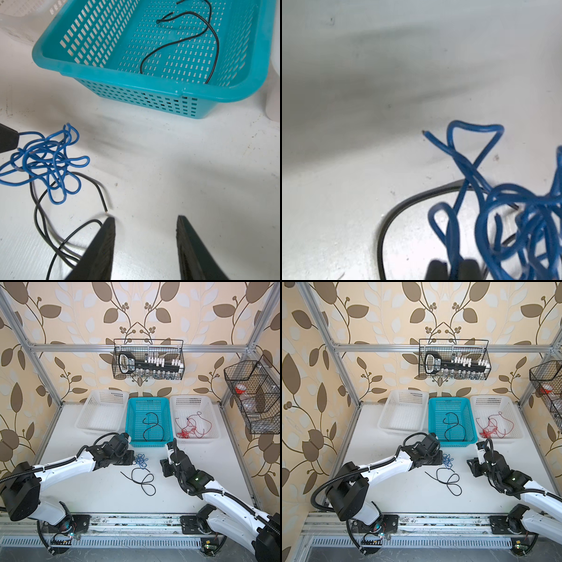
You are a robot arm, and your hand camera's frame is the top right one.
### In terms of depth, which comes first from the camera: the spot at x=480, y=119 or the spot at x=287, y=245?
The spot at x=287, y=245

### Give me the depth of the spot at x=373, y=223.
Approx. 19.0 centimeters

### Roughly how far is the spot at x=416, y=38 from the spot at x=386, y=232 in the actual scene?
Approx. 10.8 centimeters

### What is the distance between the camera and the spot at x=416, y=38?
Approx. 18.7 centimeters

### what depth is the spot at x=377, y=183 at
Approx. 18.8 centimeters

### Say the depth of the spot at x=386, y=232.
Approx. 19.2 centimeters

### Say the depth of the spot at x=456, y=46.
Approx. 19.5 centimeters

